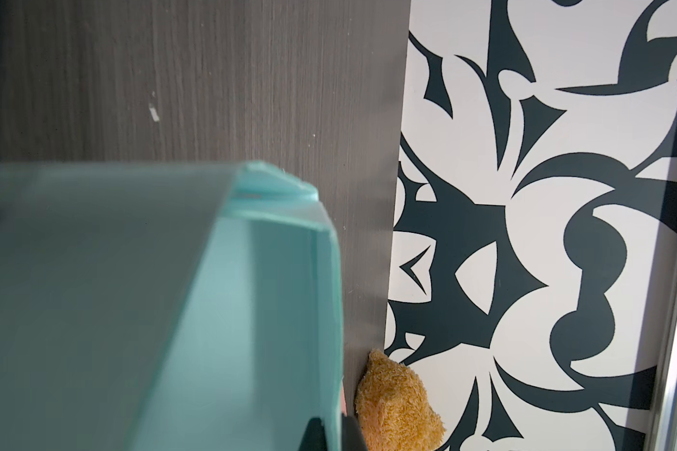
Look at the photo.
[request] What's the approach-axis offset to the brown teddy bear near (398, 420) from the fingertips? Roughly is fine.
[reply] ~8 inches
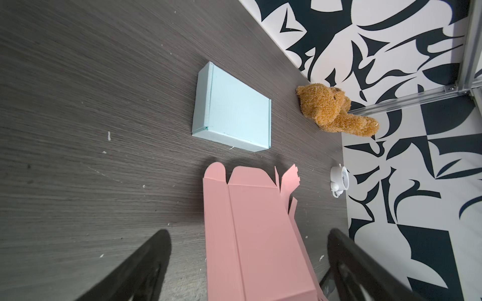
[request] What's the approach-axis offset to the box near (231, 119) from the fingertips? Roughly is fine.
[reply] ~8 inches
